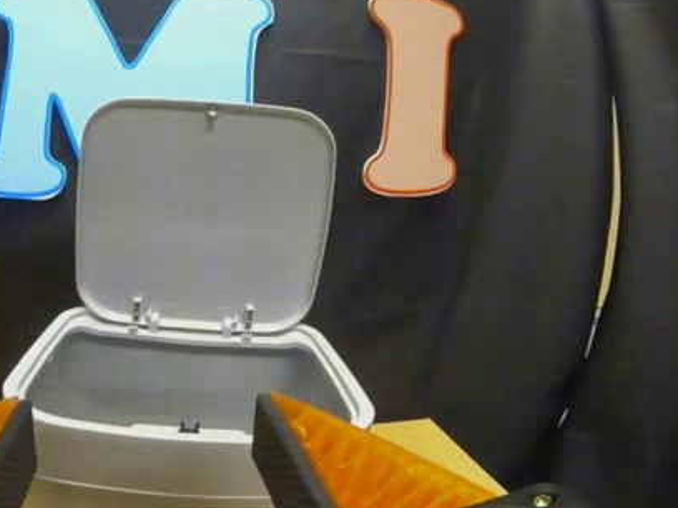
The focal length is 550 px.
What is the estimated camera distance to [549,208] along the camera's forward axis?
786 mm

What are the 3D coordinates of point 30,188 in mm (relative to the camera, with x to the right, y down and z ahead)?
(-345, -80, 512)

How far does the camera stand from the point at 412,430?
31.93 inches

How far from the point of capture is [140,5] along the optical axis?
525 mm

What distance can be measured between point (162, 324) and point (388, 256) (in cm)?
40.3

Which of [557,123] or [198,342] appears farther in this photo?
[557,123]

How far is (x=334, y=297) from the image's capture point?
721mm

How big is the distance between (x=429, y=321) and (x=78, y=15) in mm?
681

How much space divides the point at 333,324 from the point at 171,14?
1.666 feet

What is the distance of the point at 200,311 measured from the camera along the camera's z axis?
405 millimetres

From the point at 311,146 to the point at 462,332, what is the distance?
1.749ft

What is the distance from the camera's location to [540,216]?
0.787m

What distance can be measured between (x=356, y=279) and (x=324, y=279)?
48 millimetres

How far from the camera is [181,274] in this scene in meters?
0.391

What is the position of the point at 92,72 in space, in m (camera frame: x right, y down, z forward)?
(-0.271, -0.235, 0.510)

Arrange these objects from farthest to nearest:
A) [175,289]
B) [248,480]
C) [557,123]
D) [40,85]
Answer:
1. [557,123]
2. [40,85]
3. [175,289]
4. [248,480]

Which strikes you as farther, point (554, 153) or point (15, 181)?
point (554, 153)

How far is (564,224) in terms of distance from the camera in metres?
0.795

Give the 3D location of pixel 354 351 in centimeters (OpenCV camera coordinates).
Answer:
(2.9, 15.9, 76.1)

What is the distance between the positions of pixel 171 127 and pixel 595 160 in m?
0.711

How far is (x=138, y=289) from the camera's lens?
0.384m

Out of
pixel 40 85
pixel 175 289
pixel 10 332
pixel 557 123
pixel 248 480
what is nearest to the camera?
pixel 248 480

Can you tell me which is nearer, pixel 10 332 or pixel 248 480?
pixel 248 480
